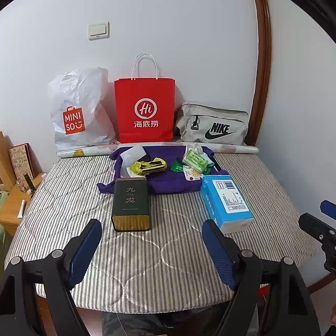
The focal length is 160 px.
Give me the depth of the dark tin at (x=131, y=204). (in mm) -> 327
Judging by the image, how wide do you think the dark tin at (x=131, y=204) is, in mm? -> 78
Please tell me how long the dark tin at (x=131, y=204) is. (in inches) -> 5.1
